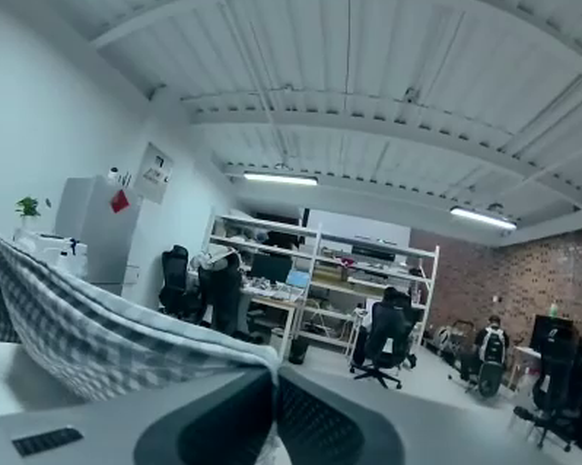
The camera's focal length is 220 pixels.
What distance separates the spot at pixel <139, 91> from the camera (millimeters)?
1917 mm.
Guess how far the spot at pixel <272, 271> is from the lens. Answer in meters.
3.117 m.
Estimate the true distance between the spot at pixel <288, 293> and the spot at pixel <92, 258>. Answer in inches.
83.4 in.
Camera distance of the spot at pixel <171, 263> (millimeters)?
2512 mm.
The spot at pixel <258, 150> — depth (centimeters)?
346.1 cm.
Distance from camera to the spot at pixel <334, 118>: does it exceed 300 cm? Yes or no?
No.
